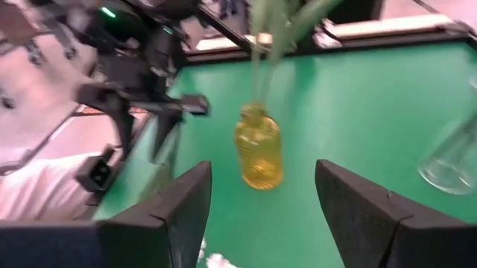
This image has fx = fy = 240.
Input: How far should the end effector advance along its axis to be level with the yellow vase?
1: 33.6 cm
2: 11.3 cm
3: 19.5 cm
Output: 3
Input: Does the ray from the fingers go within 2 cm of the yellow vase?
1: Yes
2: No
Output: 2
